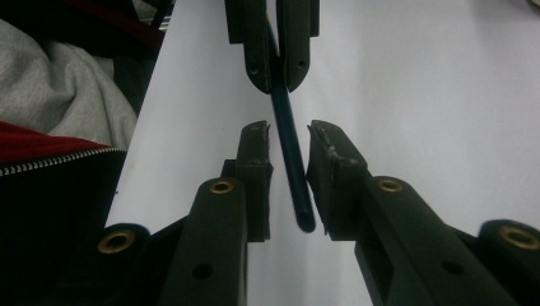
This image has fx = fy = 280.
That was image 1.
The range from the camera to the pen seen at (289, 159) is 3.1 inches.
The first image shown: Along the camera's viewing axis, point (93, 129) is 8.7 inches out.
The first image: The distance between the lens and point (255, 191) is 3.1 inches.
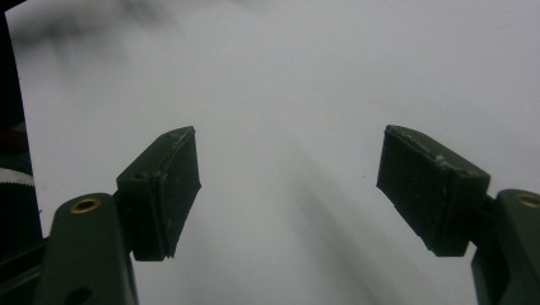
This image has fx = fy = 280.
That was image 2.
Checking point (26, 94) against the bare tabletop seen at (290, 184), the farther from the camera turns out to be point (26, 94).
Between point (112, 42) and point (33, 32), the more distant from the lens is point (33, 32).
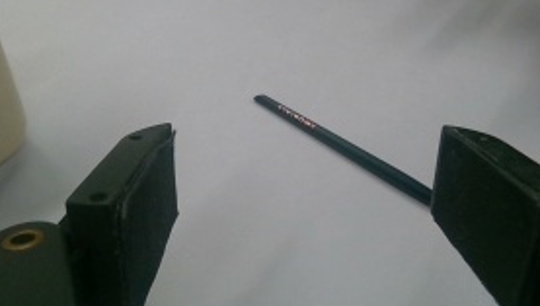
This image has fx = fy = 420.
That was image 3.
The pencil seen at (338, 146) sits 9.1 inches from the camera.
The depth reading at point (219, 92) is 9.6 inches.
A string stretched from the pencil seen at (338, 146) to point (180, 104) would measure 3.5 inches.
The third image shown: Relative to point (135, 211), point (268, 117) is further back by 6.3 inches.
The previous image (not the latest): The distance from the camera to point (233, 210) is 6.6 inches.
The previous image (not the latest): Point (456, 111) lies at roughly 6.9 inches from the camera.
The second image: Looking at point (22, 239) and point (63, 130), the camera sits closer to point (22, 239).
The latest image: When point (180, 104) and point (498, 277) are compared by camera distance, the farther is point (180, 104).
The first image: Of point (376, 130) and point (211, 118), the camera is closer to point (376, 130).
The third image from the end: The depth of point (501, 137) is 6.1 inches.
